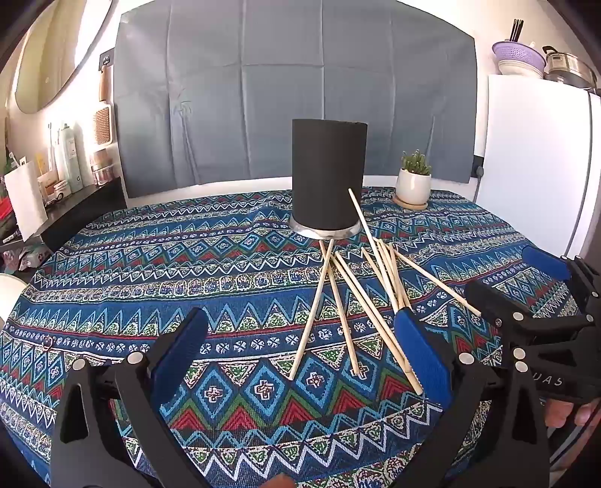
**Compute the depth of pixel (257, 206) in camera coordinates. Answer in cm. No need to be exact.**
43cm.

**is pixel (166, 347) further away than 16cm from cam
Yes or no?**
No.

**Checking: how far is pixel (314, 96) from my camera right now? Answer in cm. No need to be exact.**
51cm.

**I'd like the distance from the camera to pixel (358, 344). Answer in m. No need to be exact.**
0.18m.

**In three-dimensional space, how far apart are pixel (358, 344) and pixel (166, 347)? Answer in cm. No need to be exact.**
15cm.

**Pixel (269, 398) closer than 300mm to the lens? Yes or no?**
Yes.

